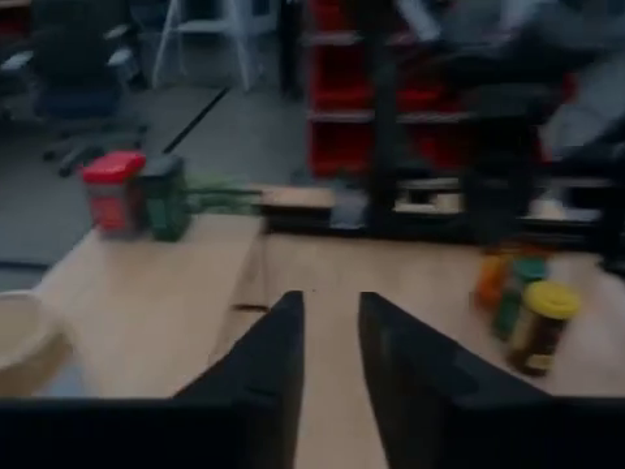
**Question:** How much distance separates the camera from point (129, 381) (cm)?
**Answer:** Around 30 cm.

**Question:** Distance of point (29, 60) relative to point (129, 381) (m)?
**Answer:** Best guess: 3.53 m.

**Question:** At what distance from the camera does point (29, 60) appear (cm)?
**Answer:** It's 294 cm away.

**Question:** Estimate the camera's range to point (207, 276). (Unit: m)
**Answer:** 0.41 m, roughly.

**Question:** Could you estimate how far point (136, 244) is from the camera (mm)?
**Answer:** Its depth is about 454 mm.

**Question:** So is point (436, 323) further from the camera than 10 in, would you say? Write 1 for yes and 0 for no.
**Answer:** 1

